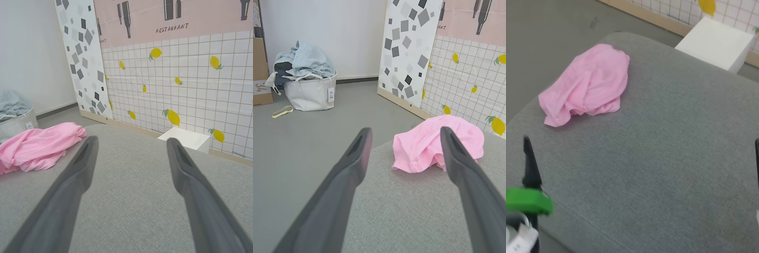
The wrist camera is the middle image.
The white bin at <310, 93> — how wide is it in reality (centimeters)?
My estimate is 35.9cm.
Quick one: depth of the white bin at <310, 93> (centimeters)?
It's roughly 124.5cm from the lens.
